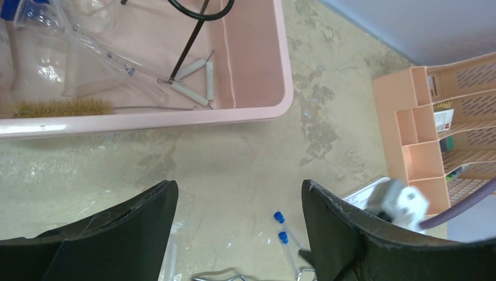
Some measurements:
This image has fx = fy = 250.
In the photo, the thin brush at [85, 106] is found to the left of the gripper.
The axial distance from the jaws to the thin brush at [85, 106] is 14.4 centimeters.
